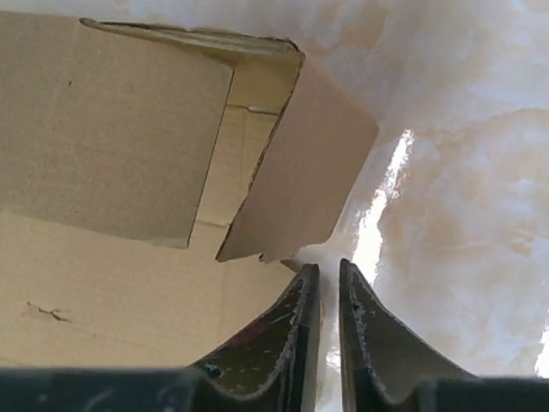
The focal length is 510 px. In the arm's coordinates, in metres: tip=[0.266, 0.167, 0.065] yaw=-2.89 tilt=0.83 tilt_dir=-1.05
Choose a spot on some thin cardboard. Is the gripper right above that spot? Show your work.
Thin cardboard: at (72, 122)
Spot straight below the gripper: (368, 247)
Offset right in the picture ≈ -0.047 m
Offset up in the picture ≈ 0.041 m
Picture right, in the arm's axes = (cos(yaw), sin(yaw)) = (cos(-2.89), sin(-2.89)) = (-0.969, -0.249)
Picture up, in the arm's axes = (-sin(yaw), cos(yaw)) = (0.249, -0.969)
Move = offset right · picture right + offset up · picture up = -0.047 · (-0.969, -0.249) + 0.041 · (0.249, -0.969) = (0.056, -0.028) m
Goal = tip + move = (0.266, 0.167) + (0.056, -0.028) = (0.322, 0.139) m
Distance to move = √(0.056² + (-0.028)²) = 0.063 m
Lined up (within 0.02 m)? 0.063 ≥ 0.02, so no
